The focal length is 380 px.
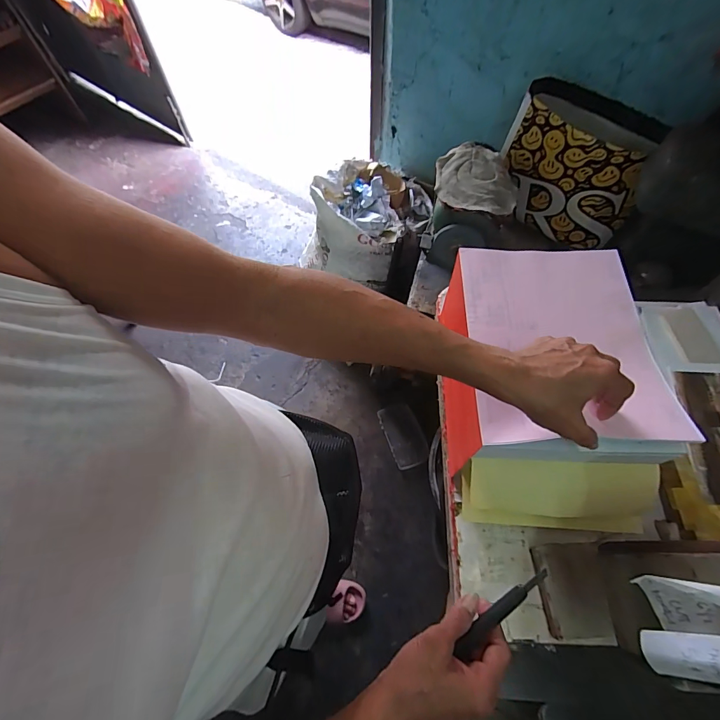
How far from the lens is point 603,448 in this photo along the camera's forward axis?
40.4 centimetres

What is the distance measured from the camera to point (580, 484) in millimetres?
440

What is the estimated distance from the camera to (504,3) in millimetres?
865

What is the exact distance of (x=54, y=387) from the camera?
0.545 feet

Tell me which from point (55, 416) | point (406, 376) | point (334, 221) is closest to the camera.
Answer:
point (55, 416)

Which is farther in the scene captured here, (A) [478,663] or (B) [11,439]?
(A) [478,663]

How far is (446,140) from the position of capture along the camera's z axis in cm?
116.6

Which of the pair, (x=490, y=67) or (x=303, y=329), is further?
(x=490, y=67)

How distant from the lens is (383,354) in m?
0.35

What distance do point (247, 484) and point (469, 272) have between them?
39.0 centimetres

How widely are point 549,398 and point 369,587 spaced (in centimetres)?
119.1

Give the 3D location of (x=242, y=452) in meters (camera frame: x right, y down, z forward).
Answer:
(-0.101, 0.080, 0.327)

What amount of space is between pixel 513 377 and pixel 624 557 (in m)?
0.21

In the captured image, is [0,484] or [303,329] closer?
[0,484]

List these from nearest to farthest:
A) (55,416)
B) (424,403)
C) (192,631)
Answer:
(55,416)
(192,631)
(424,403)

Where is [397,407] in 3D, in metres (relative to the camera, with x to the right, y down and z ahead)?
(0.148, 0.188, 1.504)

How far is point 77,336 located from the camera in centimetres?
18.4

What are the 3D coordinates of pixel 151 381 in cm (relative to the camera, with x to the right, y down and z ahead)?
(-12.3, 1.2, 22.2)

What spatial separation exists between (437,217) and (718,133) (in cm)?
49.4

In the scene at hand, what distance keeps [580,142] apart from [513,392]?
0.78 m

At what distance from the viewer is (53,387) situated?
0.17 m

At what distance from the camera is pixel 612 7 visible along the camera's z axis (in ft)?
2.51

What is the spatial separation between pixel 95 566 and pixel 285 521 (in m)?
0.18
